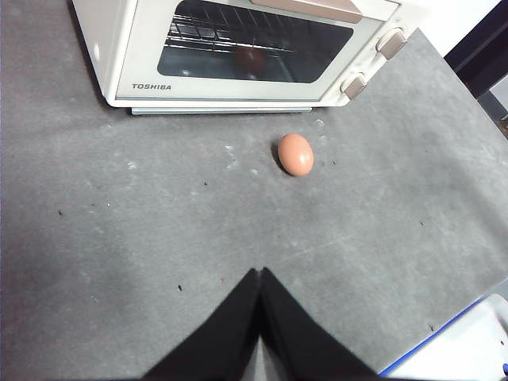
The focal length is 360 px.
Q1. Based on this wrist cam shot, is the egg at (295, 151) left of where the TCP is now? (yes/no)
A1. no

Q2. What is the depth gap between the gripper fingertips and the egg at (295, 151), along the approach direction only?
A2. About 0.35 m along the axis.

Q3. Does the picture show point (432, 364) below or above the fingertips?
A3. In the picture, point (432, 364) is below the fingertips.

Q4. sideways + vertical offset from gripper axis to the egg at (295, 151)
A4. Move the gripper 0.05 m right and 0.04 m down.

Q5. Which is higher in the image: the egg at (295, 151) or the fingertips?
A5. The egg at (295, 151) is higher in the image.

